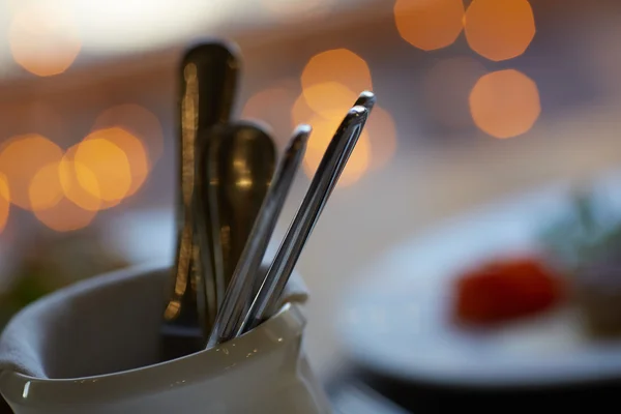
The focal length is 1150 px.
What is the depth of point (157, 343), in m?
0.387
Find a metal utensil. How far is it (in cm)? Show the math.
Location: (195, 120)
Endpoints: (176, 356), (210, 42)
Size in pixels = √((210 - 176)² + (356 - 42)²) = 316 px
Real size ≈ 10.5 cm
Distance = focal length × real size / size in pixels = 1150 × 10.5 / 316 = 38.2 cm
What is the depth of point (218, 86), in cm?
38.4
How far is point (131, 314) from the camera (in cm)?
38.7
